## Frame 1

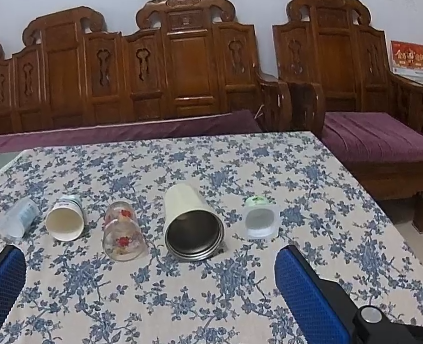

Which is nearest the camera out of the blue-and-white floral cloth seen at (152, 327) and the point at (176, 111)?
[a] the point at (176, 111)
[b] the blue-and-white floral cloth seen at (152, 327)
b
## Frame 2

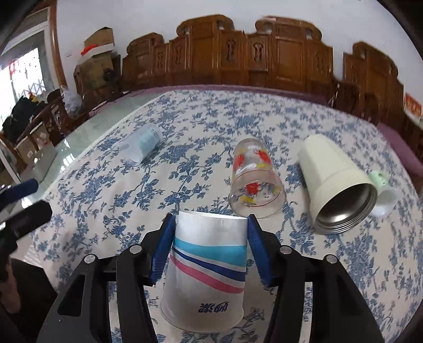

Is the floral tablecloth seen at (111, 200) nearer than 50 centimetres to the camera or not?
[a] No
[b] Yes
b
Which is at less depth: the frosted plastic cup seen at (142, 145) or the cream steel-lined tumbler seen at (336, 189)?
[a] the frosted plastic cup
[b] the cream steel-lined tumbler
b
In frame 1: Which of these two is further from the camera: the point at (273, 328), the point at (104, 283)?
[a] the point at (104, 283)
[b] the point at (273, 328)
a
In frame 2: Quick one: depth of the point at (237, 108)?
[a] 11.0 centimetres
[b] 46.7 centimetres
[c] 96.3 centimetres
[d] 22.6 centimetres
b
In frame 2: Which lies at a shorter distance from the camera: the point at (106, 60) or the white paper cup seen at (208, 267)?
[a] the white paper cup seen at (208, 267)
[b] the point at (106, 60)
a
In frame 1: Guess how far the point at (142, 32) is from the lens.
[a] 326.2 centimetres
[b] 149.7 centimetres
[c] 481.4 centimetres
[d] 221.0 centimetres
b
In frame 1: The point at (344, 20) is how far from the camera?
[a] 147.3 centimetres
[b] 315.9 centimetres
a
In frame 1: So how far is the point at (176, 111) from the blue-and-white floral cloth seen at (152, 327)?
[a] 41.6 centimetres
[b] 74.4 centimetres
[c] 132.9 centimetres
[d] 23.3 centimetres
c
